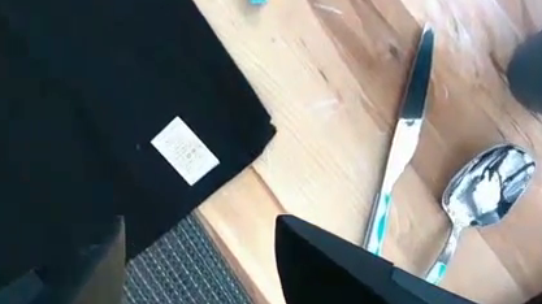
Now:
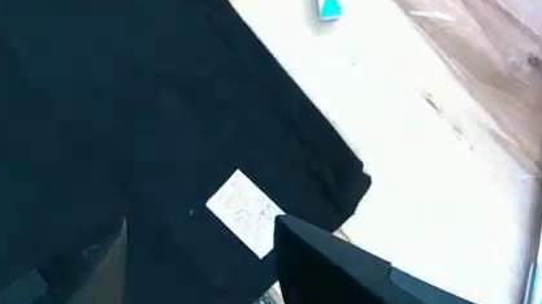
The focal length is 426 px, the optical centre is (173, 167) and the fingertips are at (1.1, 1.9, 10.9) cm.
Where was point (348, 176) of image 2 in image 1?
[259, 126]
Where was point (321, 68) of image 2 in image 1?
[247, 42]
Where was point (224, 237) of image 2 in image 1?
[163, 167]
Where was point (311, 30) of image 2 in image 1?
[242, 11]
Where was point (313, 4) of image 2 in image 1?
out of view
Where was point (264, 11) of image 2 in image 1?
out of view
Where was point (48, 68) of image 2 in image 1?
[26, 21]
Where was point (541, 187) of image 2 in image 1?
[388, 141]
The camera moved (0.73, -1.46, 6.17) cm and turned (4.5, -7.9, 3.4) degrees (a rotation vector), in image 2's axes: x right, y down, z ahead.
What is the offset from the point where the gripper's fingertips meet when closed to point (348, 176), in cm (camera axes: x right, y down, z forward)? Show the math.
Same point in image 1: (259, 126)
Lens distortion: small
With the camera's turn undone = (259, 126) rotated by (-4.5, 7.9, -3.4) degrees = (320, 152)
Shift in x = 320 − 348 = -28 px
Pixels from centre = 320 − 173 = 147 px
Depth = (focal length × move right − pixels from centre × move ahead) ÷ shift = (426 × 0.73 − 147 × 6.17) ÷ (-28) = (310.98 − 906.99) ÷ (-28) = -596.01 ÷ (-28) = 21.3 cm
Right of the camera = (x − centre x) × depth ÷ focal length = (348 − 173) × 21.3 ÷ 426 = 8.8 cm
Down from the camera = (y − centre y) × depth ÷ focal length = (176 − 167) × 21.3 ÷ 426 = 0.5 cm
From the fingertips = (right, down, depth) − fingertips = (8.8, 0.5, 21.3) − (1.1, 1.9, 10.9) = (7.7, -1.4, 10.4) cm
Between the fingers? no
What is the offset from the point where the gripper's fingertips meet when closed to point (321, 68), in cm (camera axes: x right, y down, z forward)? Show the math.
Same point in image 1: (247, 42)
Lens distortion: small
With the camera's turn undone = (247, 42) rotated by (-4.5, 7.9, -3.4) degrees = (300, 68)
Shift in x = 300 − 321 = -21 px
Pixels from centre = 300 − 173 = 127 px
Depth = (focal length × move right − pixels from centre × move ahead) ÷ shift = (426 × 0.73 − 127 × 6.17) ÷ (-21) = (310.98 − 783.59) ÷ (-21) = -472.61 ÷ (-21) = 22.5 cm
Right of the camera = (x − centre x) × depth ÷ focal length = (321 − 173) × 22.5 ÷ 426 = 7.8 cm
Down from the camera = (y − centre y) × depth ÷ focal length = (68 − 167) × 22.5 ÷ 426 = -5.2 cm
From the fingertips = (right, down, depth) − fingertips = (7.8, -5.2, 22.5) − (1.1, 1.9, 10.9) = (6.7, -7.1, 11.6) cm
Between the fingers? no
